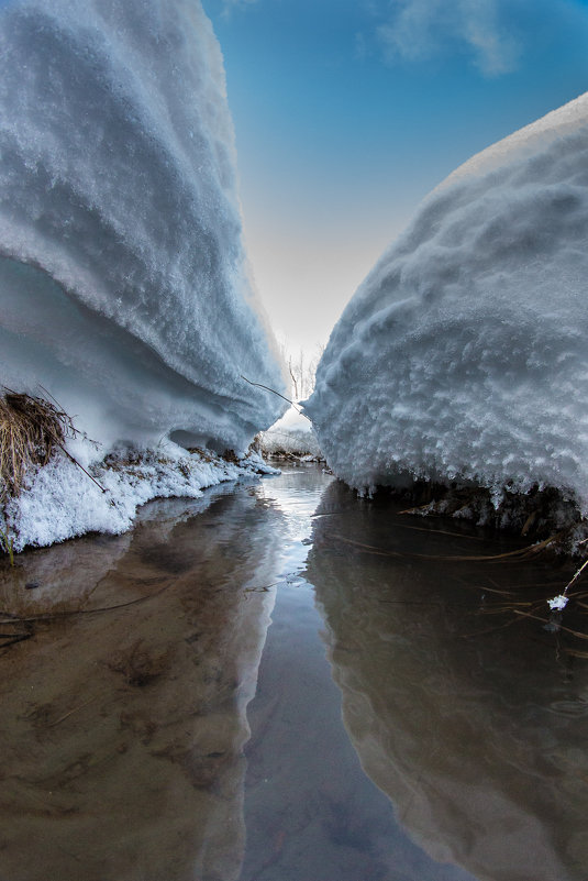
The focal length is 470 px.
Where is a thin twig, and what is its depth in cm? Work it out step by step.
Pixel: (278, 394)
Edge pixels: (241, 374), (311, 419)
Apparent size = √((311 − 241)² + (419 − 374)²) = 83 px
Physical size ≈ 25.0 cm
Distance = focal length × physical size ÷ apparent size = 470 × 25.0 ÷ 83 = 141.6 cm
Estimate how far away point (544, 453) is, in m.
0.735
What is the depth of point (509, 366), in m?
0.779
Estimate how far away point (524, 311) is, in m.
0.742
